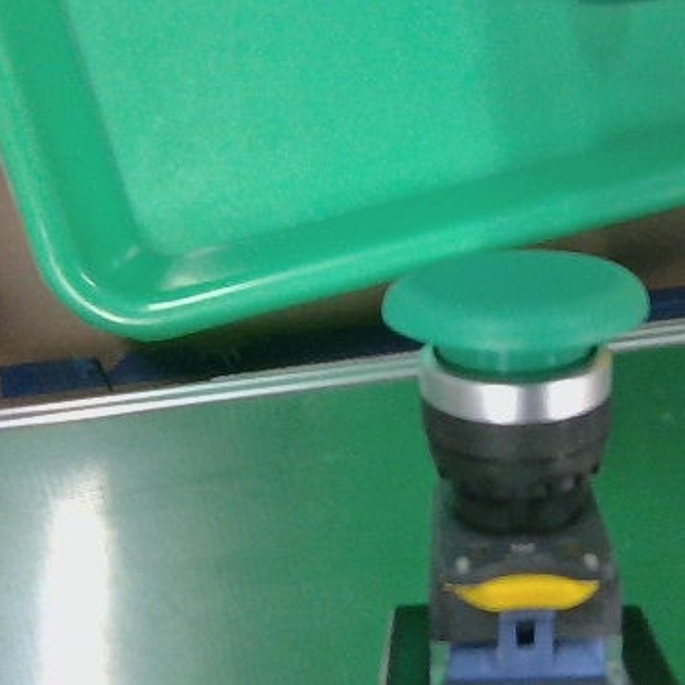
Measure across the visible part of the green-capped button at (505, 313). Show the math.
Actual span ≈ 4.0 cm
Edge pixels: (383, 313), (647, 313)
Span in the image = 647 − 383 = 264 px
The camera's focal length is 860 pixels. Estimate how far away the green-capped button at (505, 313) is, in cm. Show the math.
Depth = focal length × actual span ÷ span in the image = 860 × 4.0 ÷ 264 = 13.0 cm
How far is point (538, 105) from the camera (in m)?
0.257
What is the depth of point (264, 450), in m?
0.201
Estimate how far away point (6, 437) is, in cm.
19.4
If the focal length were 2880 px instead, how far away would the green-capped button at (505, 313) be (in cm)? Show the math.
Depth = focal length × actual span ÷ span in the image = 2880 × 4.0 ÷ 264 = 43.6 cm
